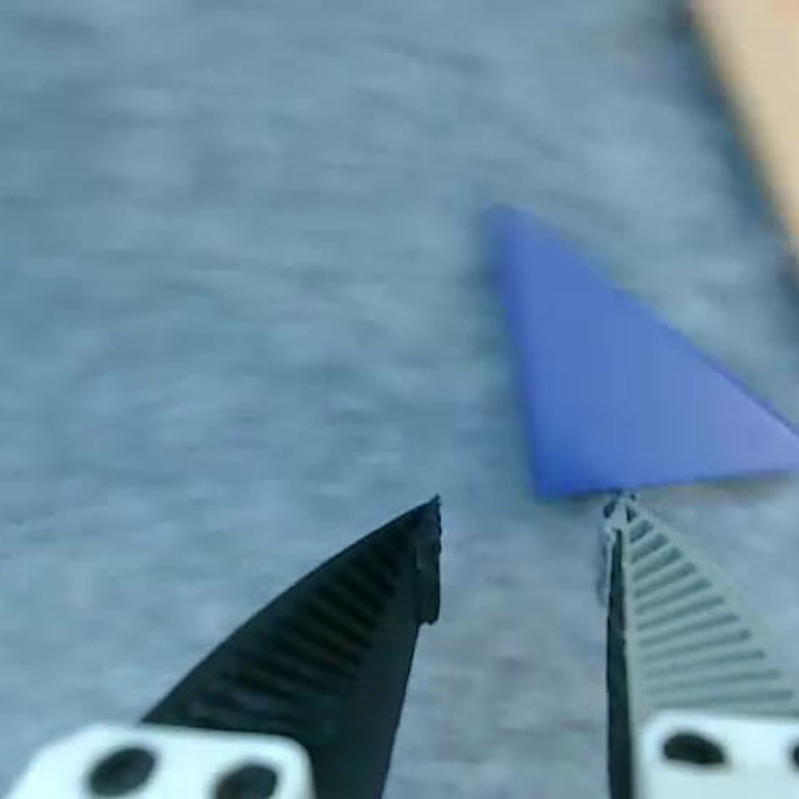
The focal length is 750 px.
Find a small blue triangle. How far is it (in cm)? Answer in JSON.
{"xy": [631, 408], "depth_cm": 12.0}
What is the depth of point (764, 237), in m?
0.11
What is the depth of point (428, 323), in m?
0.12
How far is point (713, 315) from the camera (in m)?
0.12
